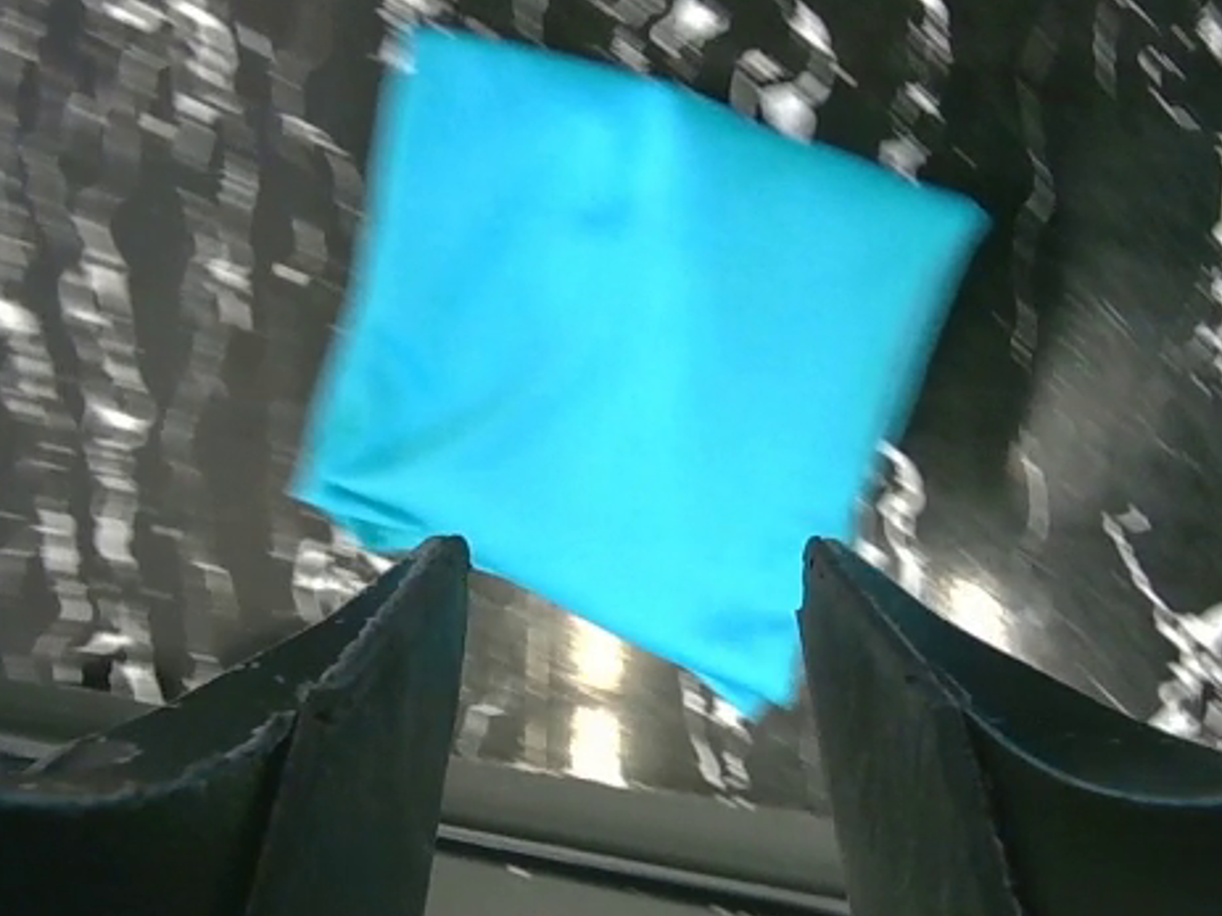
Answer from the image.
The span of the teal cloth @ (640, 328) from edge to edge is 197 mm.
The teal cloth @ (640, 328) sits 339 mm from the camera.
